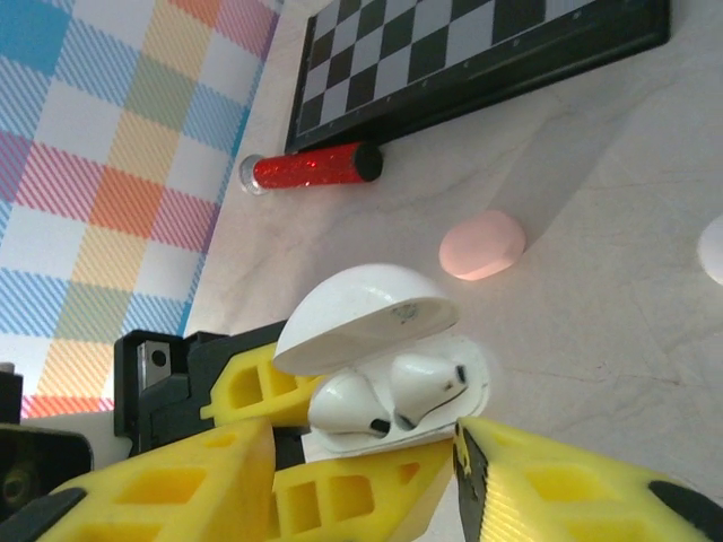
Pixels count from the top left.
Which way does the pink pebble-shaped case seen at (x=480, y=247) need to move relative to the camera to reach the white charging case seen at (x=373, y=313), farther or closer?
closer
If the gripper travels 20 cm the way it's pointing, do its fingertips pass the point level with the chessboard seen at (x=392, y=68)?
No.
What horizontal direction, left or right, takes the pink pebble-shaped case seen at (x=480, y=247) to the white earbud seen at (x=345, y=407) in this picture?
left
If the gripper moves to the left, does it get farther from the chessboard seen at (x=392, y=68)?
Yes.
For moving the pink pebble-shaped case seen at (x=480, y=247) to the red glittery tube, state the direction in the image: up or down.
up
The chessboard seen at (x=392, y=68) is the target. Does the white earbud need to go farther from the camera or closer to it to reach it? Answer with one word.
farther
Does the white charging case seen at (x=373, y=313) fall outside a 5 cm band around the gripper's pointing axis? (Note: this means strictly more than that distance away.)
No.
